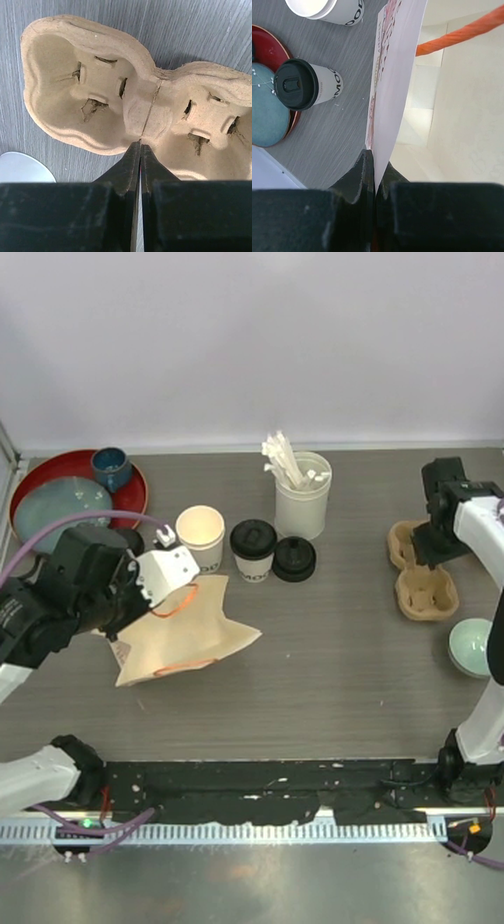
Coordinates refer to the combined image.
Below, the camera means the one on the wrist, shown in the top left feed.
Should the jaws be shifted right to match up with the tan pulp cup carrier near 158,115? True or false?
True
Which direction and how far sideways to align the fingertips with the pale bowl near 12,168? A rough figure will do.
Left by 0.18 metres
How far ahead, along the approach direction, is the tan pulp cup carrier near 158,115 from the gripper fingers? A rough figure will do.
0.02 metres
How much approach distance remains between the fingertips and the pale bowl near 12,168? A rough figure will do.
0.05 metres
